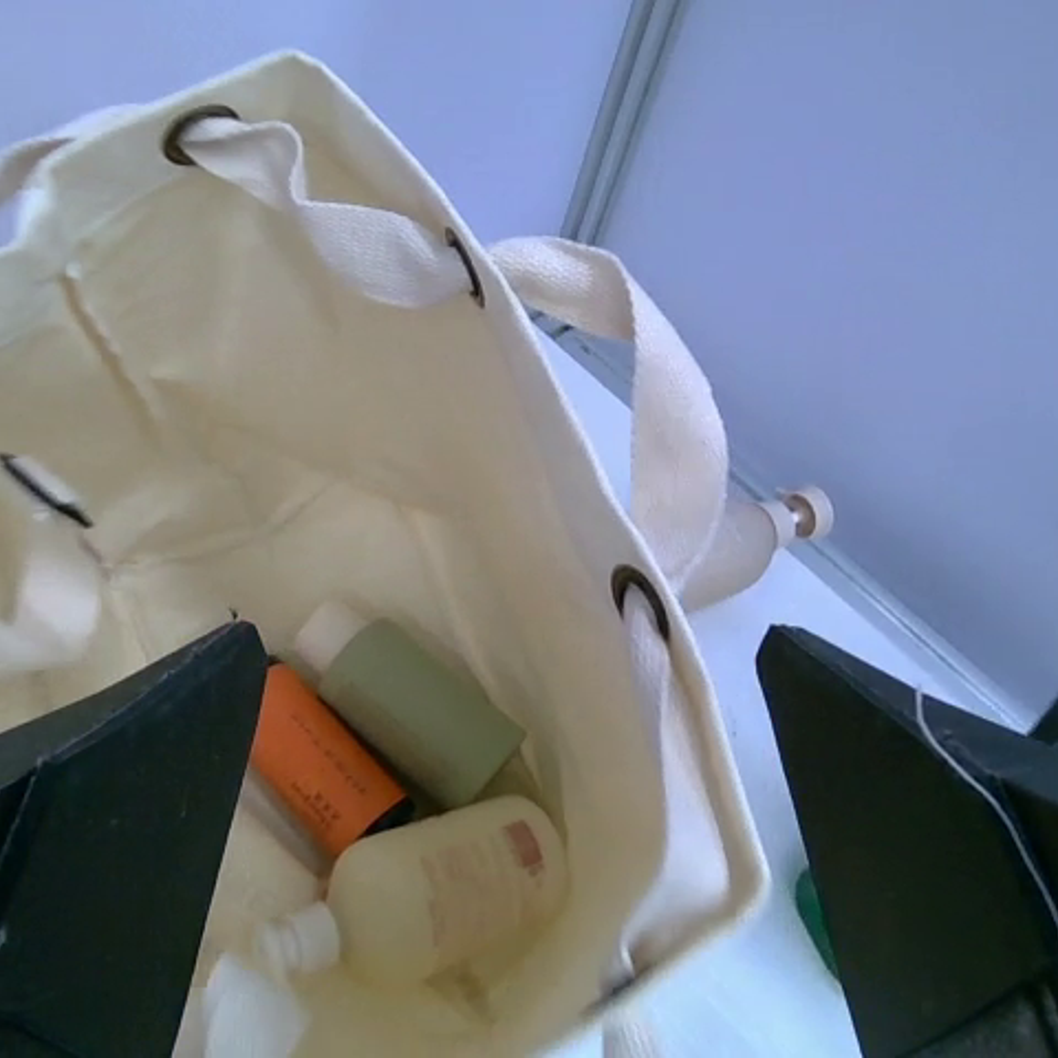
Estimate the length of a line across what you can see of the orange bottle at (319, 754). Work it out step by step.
Real size ≈ 6.0 cm
Edges: (273, 796), (349, 729)
Apparent size = sqrt((349 - 273)^2 + (796 - 729)^2) = 101 px
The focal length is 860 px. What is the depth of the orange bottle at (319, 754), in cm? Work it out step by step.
Depth = focal length * real size / apparent size = 860 * 6.0 / 101 = 51.1 cm
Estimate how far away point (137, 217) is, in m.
0.308
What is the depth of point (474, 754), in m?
0.534
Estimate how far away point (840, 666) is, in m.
0.120
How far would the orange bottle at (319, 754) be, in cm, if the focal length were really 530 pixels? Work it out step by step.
Depth = focal length * real size / apparent size = 530 * 6.0 / 101 = 31.5 cm
